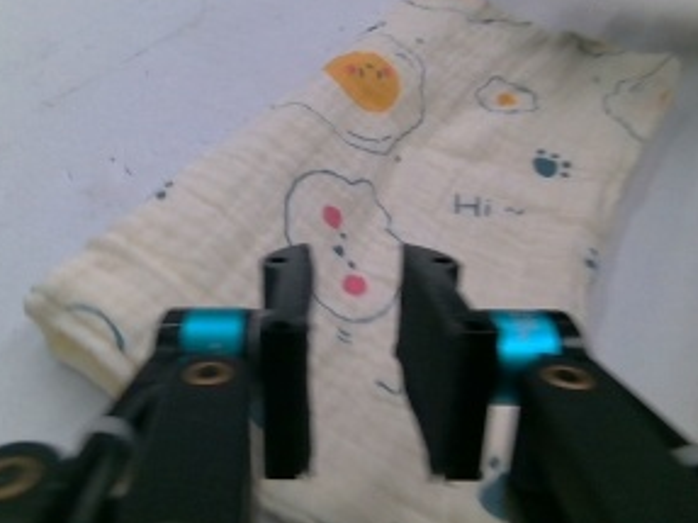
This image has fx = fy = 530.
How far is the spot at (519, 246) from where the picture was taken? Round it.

That's 0.20 meters.

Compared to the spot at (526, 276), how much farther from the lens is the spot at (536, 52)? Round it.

Around 0.10 meters deeper.

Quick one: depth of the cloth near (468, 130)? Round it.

Around 0.24 meters.

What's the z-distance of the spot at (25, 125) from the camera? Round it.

Its depth is about 0.20 meters.

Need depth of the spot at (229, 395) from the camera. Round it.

Roughly 0.06 meters.

